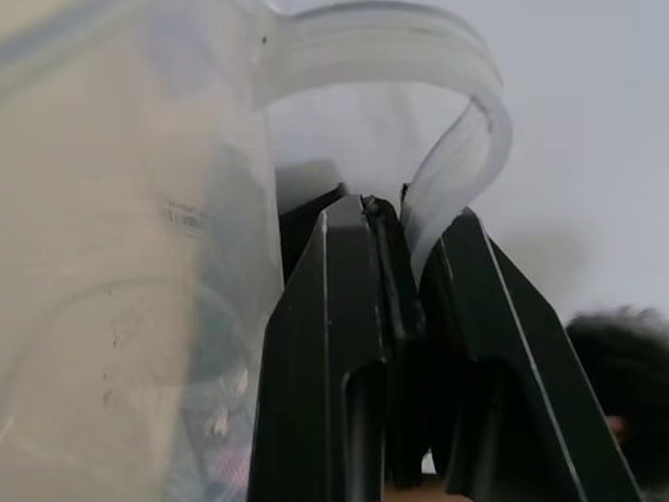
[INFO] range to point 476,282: 2.5 inches
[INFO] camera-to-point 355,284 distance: 2.5 inches
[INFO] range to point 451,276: 2.5 inches
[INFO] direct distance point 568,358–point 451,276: 0.6 inches
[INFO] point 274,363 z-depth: 2.4 inches
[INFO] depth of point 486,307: 2.4 inches
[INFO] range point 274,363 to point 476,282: 1.0 inches
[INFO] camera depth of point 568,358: 2.4 inches
